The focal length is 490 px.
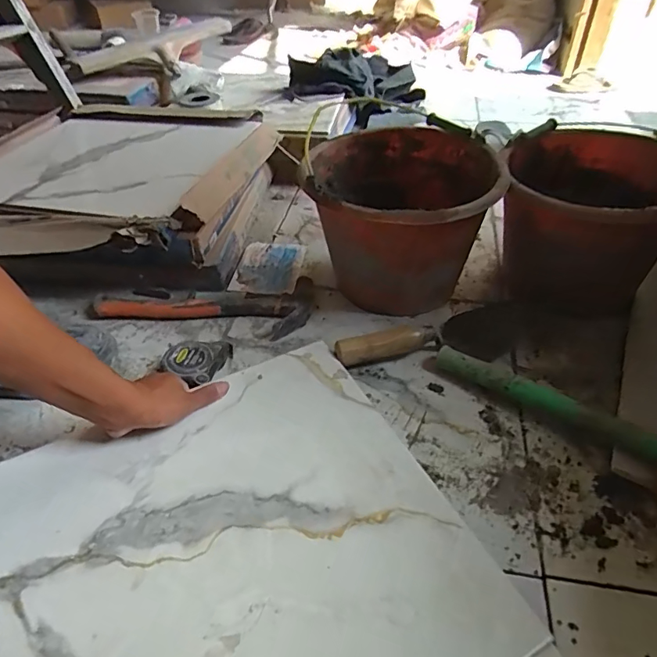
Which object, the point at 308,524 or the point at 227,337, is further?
the point at 227,337

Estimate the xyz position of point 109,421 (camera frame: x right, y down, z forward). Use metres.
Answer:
(-0.221, 0.094, 0.490)

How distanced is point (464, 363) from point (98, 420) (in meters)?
0.427

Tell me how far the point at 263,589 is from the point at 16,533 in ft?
0.803

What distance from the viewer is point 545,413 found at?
0.571 metres

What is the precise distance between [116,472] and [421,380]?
1.227 ft

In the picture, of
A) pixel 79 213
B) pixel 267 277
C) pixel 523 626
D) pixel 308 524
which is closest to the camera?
pixel 523 626

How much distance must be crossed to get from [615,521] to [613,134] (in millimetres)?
600

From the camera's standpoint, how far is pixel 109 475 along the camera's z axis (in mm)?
504

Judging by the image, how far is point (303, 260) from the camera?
847 millimetres

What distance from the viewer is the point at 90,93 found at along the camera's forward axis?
1123 mm

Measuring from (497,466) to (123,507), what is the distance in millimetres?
393

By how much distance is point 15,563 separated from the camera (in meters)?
0.441

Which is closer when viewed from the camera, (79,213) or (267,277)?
(79,213)

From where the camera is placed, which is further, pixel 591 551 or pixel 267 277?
pixel 267 277

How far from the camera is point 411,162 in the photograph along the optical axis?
2.635 ft

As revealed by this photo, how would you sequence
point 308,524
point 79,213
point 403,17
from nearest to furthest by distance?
point 308,524
point 79,213
point 403,17

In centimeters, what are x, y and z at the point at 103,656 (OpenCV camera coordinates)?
(-17.7, 25.9, 38.3)

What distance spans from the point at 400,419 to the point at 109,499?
32.9 centimetres

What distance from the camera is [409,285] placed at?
27.35 inches

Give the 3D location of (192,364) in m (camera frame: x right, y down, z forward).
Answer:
(-0.173, 0.045, 0.617)

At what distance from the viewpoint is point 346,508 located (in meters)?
0.473

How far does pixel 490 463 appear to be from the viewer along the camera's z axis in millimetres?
539
